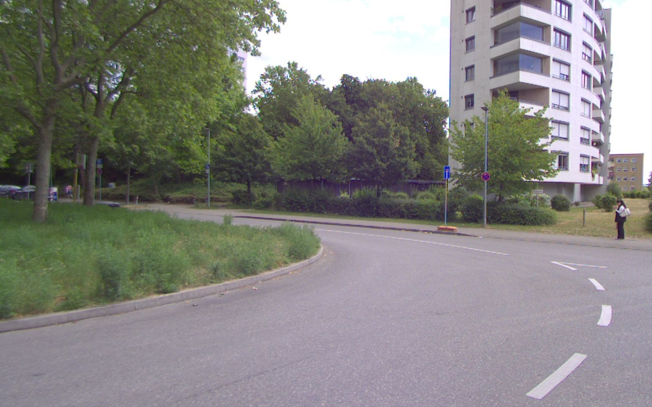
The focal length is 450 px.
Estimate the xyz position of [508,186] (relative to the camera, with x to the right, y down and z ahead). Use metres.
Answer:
(9.98, -0.91, 23.80)

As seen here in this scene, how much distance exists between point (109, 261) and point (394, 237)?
12042 millimetres

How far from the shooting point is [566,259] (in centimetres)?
1167

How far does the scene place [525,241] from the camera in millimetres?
16528

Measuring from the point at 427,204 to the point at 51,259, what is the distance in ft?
71.5

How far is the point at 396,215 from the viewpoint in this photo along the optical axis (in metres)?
27.8

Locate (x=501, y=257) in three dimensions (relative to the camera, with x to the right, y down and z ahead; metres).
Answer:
(4.81, 1.42, 11.93)

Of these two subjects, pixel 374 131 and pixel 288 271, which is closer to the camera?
pixel 288 271

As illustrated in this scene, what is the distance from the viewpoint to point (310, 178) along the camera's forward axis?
110 feet

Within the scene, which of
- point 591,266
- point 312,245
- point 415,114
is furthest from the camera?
point 415,114

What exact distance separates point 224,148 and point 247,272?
3153cm

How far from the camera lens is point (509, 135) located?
2612 centimetres

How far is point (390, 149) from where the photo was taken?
93.3 ft

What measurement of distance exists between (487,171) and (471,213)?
3407mm

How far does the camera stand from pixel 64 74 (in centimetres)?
1435

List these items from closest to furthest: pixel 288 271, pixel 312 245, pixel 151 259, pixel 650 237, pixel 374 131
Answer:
pixel 151 259 < pixel 288 271 < pixel 312 245 < pixel 650 237 < pixel 374 131

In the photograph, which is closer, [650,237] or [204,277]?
[204,277]

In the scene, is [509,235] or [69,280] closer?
[69,280]

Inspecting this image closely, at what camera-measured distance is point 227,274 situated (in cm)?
793

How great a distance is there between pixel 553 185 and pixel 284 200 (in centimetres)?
2780

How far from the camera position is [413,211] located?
27.2 m

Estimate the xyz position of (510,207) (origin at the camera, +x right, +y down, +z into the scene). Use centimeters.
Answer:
(986, 20, 2329)

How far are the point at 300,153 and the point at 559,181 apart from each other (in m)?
27.2
